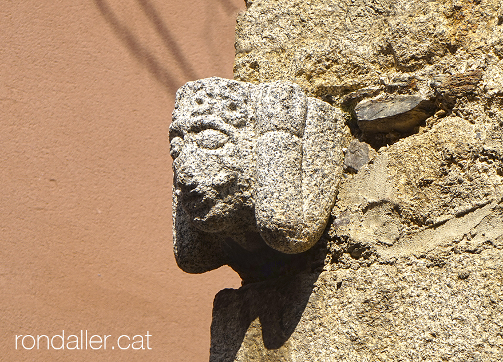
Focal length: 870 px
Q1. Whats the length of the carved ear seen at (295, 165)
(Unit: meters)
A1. Approx. 0.25 meters.

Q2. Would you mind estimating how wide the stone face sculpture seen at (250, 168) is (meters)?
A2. Approx. 0.26 meters.

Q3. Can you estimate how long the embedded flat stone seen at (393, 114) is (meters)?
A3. Approx. 0.12 meters.

